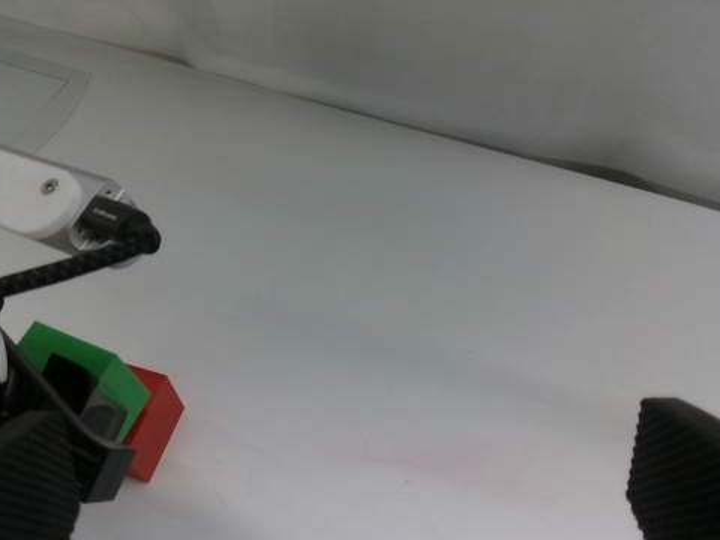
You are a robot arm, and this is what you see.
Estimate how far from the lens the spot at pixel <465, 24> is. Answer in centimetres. approximately 48.8 centimetres
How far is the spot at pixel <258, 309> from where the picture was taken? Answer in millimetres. approximately 471 millimetres
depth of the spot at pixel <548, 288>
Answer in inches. approximately 19.1 inches
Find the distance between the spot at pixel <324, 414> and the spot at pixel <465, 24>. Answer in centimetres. approximately 28.9 centimetres
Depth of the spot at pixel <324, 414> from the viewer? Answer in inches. approximately 16.9 inches
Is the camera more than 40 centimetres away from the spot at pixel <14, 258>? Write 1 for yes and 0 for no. 1
